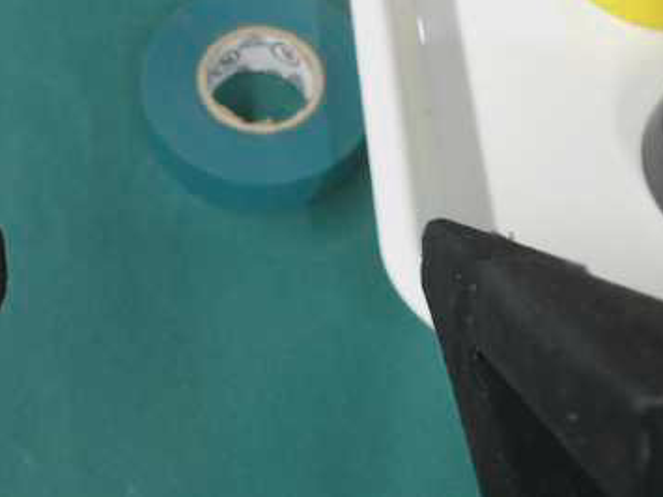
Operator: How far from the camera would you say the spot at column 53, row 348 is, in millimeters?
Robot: In camera coordinates, the spot at column 53, row 348 has a depth of 323 millimeters.
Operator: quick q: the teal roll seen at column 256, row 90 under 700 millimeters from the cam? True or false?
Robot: True
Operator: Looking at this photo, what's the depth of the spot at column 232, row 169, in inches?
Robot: In this image, the depth of the spot at column 232, row 169 is roughly 13.2 inches.
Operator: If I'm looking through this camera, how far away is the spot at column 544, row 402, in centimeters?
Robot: The camera is separated from the spot at column 544, row 402 by 11.2 centimeters.
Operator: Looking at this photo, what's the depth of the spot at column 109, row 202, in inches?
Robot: Along the camera's viewing axis, the spot at column 109, row 202 is 13.6 inches out.
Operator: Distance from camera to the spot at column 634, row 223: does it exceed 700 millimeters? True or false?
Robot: False
